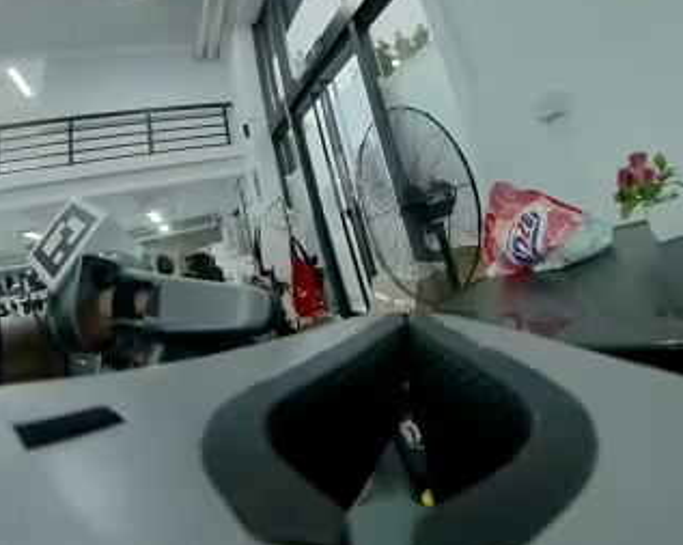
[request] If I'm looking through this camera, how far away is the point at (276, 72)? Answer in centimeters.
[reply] It's about 377.2 centimeters away.
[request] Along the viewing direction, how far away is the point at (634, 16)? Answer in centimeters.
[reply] The point at (634, 16) sits about 47.4 centimeters away.
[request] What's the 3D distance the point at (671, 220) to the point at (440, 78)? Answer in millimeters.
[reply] Roughly 1603 millimeters in a straight line.
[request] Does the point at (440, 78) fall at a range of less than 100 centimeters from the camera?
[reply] No.
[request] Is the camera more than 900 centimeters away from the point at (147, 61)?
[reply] No.
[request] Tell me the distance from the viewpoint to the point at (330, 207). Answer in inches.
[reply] About 130.1 inches.
